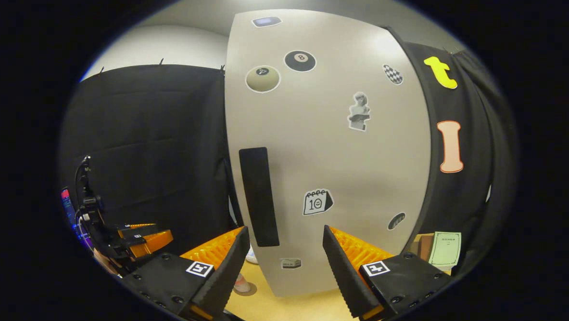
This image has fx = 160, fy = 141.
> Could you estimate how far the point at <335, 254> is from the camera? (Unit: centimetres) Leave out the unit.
9.5
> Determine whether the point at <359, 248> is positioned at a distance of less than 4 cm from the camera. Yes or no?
No
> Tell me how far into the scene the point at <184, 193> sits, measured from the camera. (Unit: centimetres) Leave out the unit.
76.4
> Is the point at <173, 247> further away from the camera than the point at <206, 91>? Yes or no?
No
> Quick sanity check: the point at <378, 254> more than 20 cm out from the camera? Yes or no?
No
